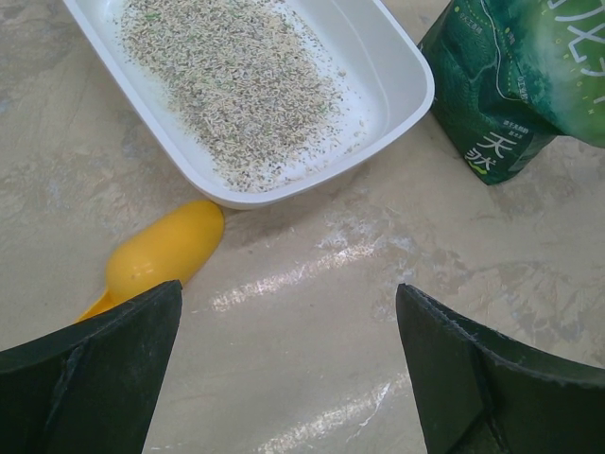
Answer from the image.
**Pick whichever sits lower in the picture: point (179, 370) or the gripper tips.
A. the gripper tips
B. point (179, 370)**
B

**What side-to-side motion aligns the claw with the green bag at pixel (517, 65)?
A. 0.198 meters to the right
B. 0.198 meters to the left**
A

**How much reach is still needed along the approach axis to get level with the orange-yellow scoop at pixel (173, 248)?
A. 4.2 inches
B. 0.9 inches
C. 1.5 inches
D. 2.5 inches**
A

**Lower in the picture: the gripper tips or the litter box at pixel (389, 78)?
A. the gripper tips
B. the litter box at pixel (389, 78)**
A

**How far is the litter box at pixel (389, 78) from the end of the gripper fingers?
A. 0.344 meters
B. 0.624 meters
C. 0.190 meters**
A

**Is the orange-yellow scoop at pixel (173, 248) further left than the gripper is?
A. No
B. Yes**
B

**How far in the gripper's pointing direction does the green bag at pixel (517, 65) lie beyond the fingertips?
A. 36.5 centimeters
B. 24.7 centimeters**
B

